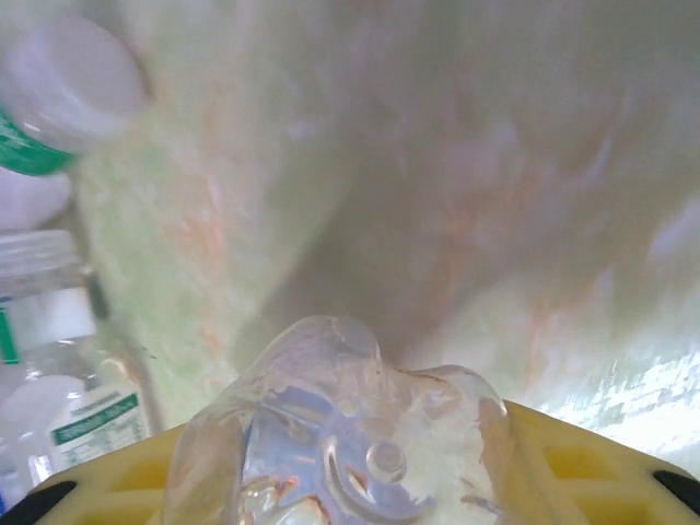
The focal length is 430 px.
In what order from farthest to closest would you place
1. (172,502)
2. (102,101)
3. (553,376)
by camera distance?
(102,101), (553,376), (172,502)

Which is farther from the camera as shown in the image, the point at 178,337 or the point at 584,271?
the point at 178,337

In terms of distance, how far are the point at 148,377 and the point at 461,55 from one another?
0.219 meters

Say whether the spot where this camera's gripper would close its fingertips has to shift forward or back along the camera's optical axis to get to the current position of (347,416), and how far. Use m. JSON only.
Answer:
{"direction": "back", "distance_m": 0.018}

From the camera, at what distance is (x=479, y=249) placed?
12.3cm

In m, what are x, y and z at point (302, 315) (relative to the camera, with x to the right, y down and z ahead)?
(-0.019, 0.020, 0.163)

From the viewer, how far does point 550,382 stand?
0.402 ft

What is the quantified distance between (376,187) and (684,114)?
0.255ft

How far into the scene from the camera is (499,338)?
0.127 metres

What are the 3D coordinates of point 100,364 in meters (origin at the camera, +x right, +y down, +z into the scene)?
(-0.137, 0.055, 0.228)

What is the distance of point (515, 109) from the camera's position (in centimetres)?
10.9

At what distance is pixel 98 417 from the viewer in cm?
20.0

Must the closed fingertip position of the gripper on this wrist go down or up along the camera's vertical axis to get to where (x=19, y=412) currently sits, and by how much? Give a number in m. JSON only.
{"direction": "down", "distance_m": 0.033}

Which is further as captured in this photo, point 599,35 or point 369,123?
point 369,123

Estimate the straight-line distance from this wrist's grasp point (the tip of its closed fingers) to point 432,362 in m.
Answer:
0.053

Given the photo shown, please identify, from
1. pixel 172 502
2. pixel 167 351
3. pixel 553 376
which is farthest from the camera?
pixel 167 351

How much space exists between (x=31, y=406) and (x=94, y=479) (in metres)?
0.167

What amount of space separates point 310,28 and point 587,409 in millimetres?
139

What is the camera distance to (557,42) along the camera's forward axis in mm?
100

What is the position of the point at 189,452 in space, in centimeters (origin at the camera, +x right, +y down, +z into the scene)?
(-2.8, 3.3, 7.3)

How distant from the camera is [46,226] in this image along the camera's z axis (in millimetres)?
219

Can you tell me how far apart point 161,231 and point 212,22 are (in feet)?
0.299

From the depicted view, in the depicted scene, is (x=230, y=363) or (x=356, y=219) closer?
(x=356, y=219)

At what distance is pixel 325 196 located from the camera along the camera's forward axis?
0.472 feet

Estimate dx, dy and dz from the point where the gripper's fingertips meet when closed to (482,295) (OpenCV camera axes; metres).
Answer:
(0.037, -0.027, 0.033)

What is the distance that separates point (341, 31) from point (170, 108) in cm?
8.3

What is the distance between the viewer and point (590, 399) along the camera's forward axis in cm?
11.8
